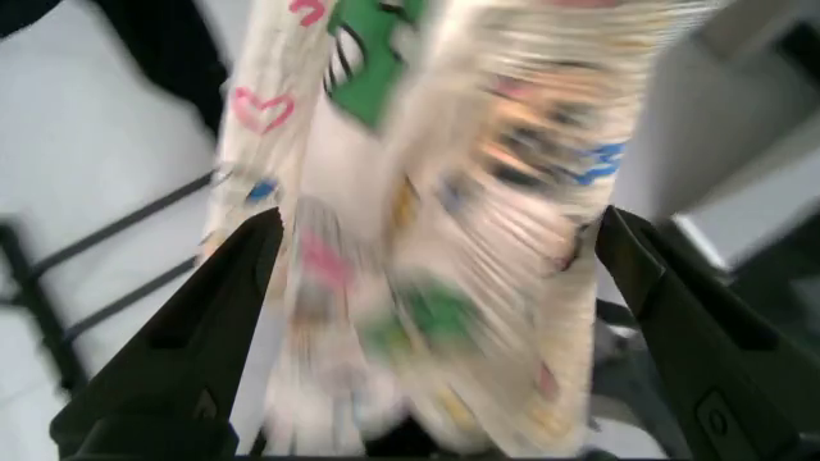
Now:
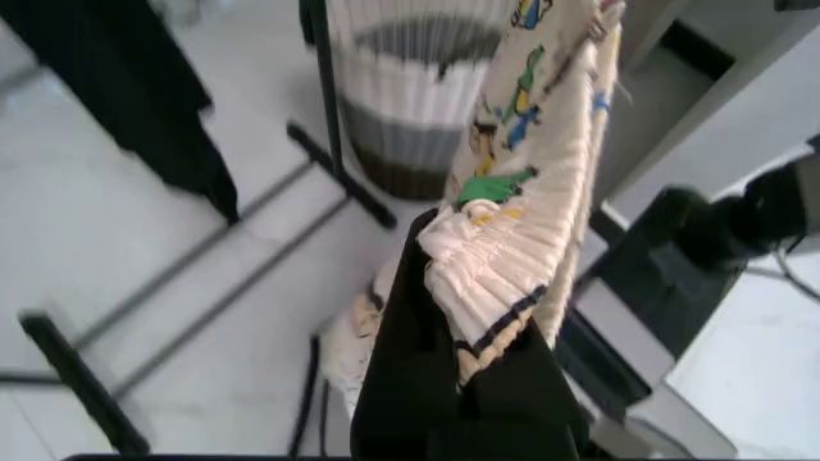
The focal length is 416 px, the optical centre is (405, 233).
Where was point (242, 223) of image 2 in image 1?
hidden
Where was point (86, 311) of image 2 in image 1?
[62, 231]
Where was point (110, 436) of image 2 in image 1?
[64, 374]
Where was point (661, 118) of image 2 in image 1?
[762, 130]
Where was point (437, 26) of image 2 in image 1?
out of view
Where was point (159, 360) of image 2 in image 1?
[131, 299]
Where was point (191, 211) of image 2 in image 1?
[199, 137]
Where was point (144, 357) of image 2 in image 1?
[115, 292]
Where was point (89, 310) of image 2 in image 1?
[64, 227]
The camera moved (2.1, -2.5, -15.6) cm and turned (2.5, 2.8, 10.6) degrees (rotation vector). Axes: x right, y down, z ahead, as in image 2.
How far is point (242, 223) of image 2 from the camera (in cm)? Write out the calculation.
Same point in image 1: hidden, so can't triangulate
Depth by eye: about 101.9 cm
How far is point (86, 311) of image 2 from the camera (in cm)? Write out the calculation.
Same point in image 1: (62, 231)
Lens distortion: small
Corrected for the turn = (62, 231) rotated by (-2.5, -2.8, -10.6) degrees = (32, 317)
Shift in x = 32 - 86 = -54 px
Pixels from centre = 32 - 405 = -373 px
Depth = (focal length * move right - pixels from centre * move ahead) / shift = (416 * 2.1 - (-373) * (-15.6)) / (-54) = (873.6 - 5818.8) / (-54) = -4945.2 / (-54) = 91.6 cm
